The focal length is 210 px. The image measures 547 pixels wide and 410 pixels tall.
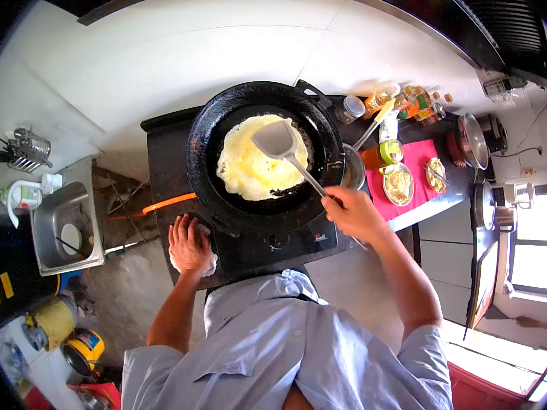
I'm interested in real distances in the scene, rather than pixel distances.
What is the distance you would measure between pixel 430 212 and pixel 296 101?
30.95 inches

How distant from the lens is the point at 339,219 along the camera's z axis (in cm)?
36.2

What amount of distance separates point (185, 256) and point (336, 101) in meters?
0.730

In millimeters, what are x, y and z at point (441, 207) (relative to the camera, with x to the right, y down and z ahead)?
(833, 7, 800)

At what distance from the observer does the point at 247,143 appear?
1.587 feet

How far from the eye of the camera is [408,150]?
77.7cm

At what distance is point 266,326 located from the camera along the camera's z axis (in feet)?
0.956

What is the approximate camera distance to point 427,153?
2.591ft

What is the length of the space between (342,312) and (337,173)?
12.67 inches

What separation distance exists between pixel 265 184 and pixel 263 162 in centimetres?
5.3

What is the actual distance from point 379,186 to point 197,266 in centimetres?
68.0

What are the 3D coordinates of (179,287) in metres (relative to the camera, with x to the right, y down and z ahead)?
(-0.228, 0.198, 0.443)

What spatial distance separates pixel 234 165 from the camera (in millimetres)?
475

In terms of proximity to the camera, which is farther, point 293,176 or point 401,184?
point 401,184

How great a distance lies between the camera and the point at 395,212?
28.80 inches

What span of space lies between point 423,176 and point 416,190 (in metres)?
0.087

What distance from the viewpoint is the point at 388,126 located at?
0.679m

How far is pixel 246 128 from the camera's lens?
1.592ft

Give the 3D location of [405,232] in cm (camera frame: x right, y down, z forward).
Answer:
(116.2, 23.8, 158.4)
